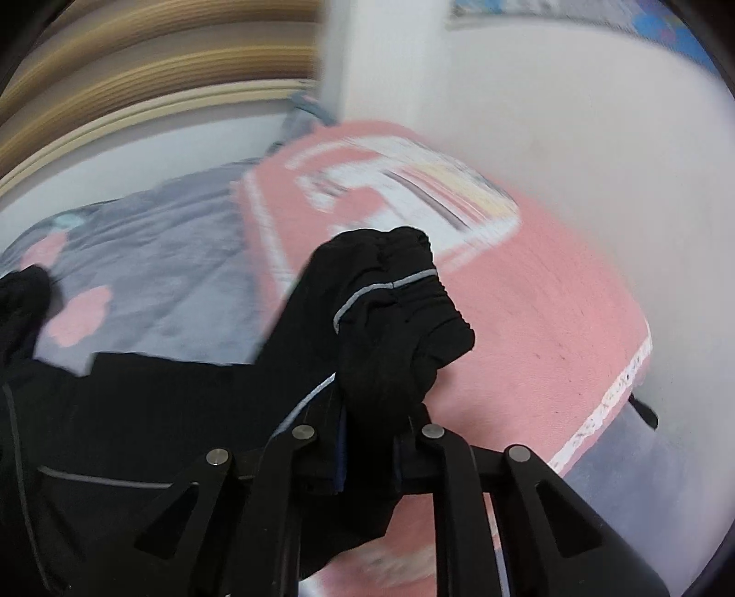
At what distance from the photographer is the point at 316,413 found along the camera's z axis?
8.5 centimetres

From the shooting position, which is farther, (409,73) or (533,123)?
(409,73)

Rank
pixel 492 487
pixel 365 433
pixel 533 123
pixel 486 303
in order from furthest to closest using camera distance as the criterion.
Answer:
pixel 533 123 > pixel 486 303 > pixel 365 433 > pixel 492 487

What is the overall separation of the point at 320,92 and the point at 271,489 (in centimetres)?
81.2

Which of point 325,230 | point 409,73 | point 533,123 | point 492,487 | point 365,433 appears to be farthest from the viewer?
point 409,73

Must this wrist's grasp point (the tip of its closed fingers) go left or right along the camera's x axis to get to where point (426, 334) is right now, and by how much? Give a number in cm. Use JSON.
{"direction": "right", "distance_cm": 2.2}

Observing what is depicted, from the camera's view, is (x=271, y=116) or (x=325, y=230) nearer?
(x=325, y=230)

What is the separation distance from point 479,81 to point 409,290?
1.886 ft

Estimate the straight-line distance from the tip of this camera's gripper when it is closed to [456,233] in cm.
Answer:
15.0

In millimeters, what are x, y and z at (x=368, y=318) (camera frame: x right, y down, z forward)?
(1, 4, 114)

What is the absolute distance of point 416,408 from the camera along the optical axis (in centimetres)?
8.8

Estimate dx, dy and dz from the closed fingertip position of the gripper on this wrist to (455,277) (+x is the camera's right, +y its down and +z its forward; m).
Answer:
(0.060, -0.058, 0.059)

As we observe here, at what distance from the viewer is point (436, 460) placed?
2.65 inches

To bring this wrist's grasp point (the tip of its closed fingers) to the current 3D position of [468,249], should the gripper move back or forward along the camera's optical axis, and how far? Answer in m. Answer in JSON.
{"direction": "forward", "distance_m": 0.076}

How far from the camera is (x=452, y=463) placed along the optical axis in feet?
0.201

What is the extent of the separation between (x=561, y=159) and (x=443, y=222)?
0.324 meters

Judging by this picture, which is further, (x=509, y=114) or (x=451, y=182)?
(x=509, y=114)

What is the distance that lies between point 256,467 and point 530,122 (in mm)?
568

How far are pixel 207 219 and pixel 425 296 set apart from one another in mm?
491

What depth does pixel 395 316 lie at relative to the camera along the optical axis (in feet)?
0.368

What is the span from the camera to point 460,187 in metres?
0.264

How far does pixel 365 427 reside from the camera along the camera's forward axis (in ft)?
0.298

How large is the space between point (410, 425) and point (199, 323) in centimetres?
29.6

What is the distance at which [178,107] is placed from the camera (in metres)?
0.427

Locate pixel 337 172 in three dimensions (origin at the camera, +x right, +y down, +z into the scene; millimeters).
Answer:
(-34, -165, 312)

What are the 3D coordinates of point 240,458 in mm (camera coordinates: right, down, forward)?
(-36, 42, 67)

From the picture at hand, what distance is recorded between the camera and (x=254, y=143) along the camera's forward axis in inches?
24.34
